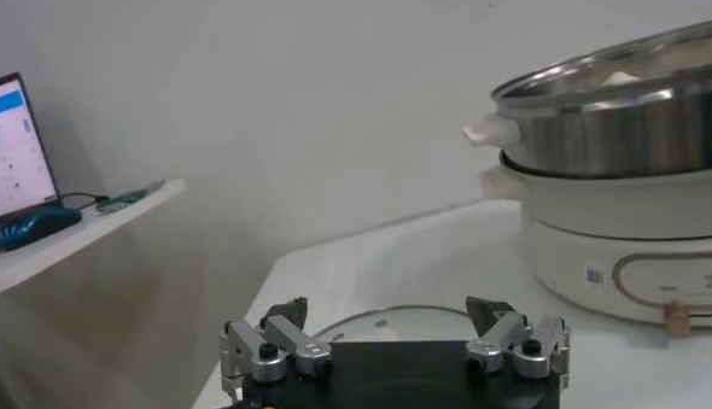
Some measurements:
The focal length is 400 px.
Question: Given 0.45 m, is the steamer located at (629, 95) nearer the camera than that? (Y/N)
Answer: Y

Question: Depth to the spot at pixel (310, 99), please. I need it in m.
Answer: 0.71 m

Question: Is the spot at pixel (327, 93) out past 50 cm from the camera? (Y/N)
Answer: Y

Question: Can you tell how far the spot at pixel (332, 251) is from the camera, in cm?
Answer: 73 cm

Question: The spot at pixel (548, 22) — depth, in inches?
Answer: 25 in

